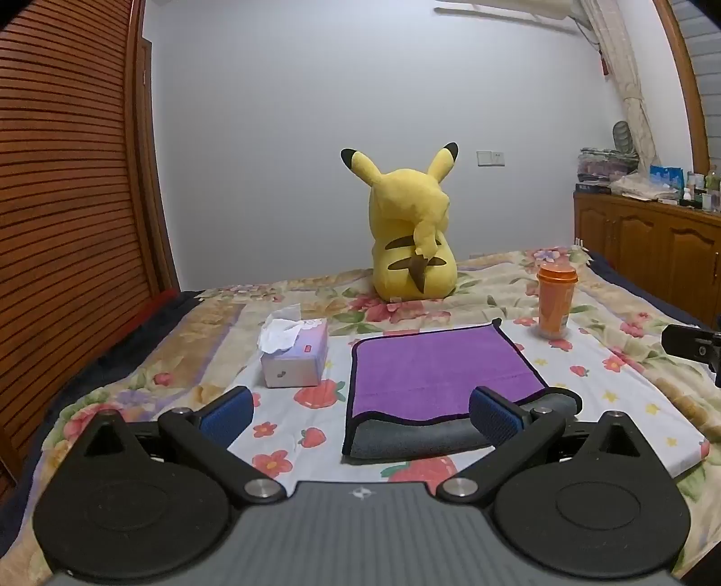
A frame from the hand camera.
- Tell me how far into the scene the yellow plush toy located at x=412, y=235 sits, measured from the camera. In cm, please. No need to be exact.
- About 85 centimetres.
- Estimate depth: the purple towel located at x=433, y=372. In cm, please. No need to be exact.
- Approximately 52 centimetres.
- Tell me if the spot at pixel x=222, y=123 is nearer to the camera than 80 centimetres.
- No.
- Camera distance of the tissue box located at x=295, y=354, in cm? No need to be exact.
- 51 centimetres from the camera.
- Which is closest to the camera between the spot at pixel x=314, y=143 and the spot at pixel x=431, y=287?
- Closer: the spot at pixel x=431, y=287
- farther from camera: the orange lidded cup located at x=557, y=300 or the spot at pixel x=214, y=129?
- The spot at pixel x=214, y=129, it's more distant.
